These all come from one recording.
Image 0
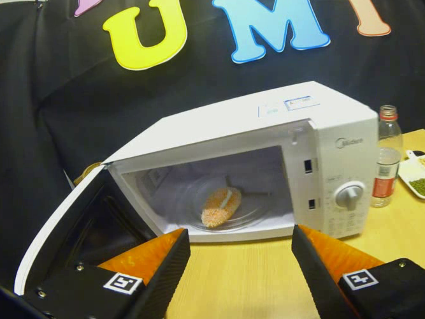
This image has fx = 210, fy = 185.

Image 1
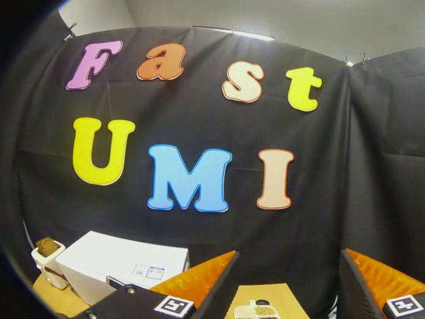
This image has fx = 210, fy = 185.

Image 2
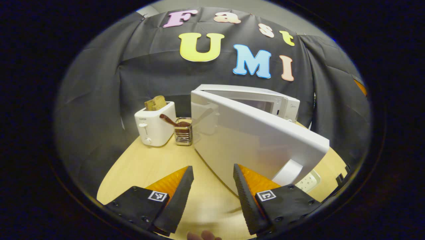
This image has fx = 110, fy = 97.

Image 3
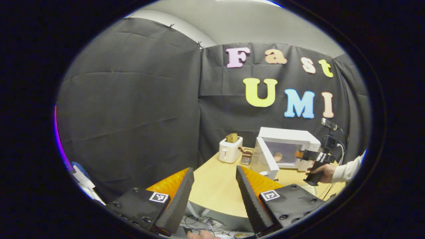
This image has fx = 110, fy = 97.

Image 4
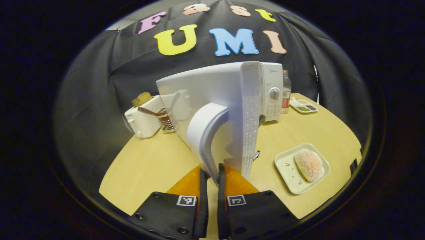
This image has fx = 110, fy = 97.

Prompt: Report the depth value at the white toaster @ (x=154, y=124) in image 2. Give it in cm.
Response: Somewhere near 36.7 cm.

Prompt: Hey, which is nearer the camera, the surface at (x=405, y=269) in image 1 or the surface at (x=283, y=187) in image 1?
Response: Pretty sure it's the surface at (x=405, y=269) in image 1.

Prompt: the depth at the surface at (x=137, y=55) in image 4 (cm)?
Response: I'd say 53.2 cm.

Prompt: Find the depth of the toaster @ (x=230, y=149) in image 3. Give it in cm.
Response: Depth: 69.4 cm.

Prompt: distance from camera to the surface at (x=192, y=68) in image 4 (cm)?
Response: It's about 68.7 cm away.

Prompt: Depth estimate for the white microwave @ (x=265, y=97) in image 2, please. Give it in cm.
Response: Estimated at 34.3 cm.

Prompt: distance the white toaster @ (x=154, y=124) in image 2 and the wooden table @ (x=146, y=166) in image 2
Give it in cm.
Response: I get 18.8 cm.

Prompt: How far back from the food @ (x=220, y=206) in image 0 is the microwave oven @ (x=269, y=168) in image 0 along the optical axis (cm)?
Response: Close to 12.9 cm.

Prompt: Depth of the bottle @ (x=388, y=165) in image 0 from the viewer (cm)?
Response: Looks like 24.7 cm.

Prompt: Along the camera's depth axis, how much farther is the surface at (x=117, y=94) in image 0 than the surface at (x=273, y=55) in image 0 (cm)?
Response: Looks like 11.3 cm.

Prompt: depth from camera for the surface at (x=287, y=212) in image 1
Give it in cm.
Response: About 83.2 cm.

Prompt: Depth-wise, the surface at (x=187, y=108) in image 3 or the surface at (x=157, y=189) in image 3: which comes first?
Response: That would be the surface at (x=157, y=189) in image 3.

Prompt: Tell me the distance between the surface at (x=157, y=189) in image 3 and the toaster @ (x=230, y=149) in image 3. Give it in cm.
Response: I'd say 66.3 cm.

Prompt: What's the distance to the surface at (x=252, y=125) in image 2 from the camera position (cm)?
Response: Maybe 14.5 cm.

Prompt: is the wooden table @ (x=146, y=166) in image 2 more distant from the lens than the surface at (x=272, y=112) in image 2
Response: No

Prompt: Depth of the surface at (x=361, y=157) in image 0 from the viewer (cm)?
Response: I'd say 19.1 cm.

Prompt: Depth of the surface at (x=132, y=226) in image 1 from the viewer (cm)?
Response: Around 78.7 cm.

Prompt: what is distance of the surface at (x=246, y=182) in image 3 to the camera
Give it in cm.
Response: About 9.0 cm from the camera.

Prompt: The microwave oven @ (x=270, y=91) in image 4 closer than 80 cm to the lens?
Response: Yes

